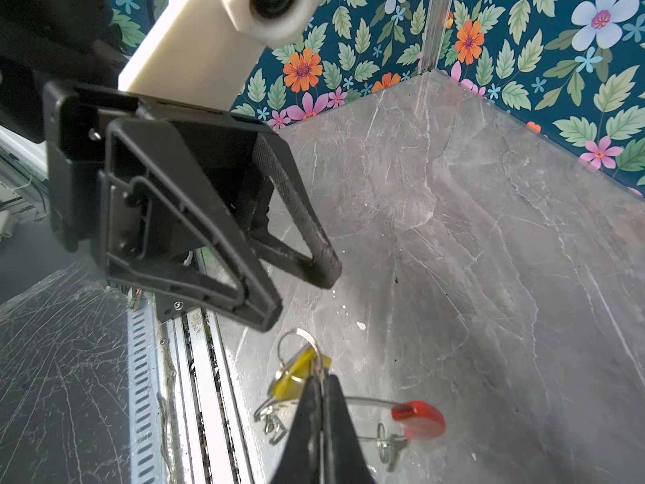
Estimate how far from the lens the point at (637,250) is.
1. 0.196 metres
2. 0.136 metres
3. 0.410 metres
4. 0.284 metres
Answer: 3
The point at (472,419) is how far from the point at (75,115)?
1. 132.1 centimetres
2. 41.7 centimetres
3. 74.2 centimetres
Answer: 2
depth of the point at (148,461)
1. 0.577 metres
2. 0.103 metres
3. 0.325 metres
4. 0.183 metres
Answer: 3
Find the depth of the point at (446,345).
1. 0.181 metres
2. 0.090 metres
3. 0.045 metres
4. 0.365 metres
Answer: 4
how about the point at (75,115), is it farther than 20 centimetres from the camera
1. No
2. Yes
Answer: 1
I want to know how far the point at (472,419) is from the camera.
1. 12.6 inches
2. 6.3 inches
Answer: 1
